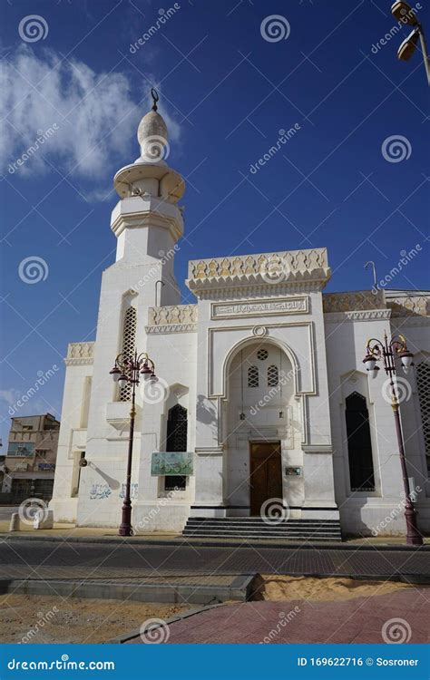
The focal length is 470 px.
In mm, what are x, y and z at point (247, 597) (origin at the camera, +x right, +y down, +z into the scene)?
(463, 3701, 6797)

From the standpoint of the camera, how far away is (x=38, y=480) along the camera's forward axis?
46844 millimetres

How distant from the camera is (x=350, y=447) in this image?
15.6 metres

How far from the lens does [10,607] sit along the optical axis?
6383mm

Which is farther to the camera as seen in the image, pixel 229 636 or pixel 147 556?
pixel 147 556

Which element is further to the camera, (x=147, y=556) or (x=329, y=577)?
(x=147, y=556)

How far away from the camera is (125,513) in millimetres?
14898

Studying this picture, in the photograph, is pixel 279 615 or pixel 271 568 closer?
pixel 279 615

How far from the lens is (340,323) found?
16.6 m

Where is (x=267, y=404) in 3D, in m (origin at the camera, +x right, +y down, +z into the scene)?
(1.85, 2.30, 16.75)

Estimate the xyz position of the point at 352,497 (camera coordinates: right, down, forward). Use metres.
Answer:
(4.37, 5.00, 15.02)

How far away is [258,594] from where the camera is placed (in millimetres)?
7152

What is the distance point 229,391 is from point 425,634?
12.1 m

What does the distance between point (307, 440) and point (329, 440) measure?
722 millimetres

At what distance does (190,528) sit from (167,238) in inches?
498

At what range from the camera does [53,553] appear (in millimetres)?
11102

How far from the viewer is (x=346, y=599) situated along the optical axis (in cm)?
676

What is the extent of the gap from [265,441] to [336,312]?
205 inches

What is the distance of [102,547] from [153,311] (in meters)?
9.01

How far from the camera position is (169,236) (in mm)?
21797

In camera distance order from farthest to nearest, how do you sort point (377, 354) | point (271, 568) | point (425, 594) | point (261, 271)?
point (261, 271), point (377, 354), point (271, 568), point (425, 594)

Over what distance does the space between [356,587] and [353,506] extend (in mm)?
7792

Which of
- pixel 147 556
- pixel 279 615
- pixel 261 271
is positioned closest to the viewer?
pixel 279 615
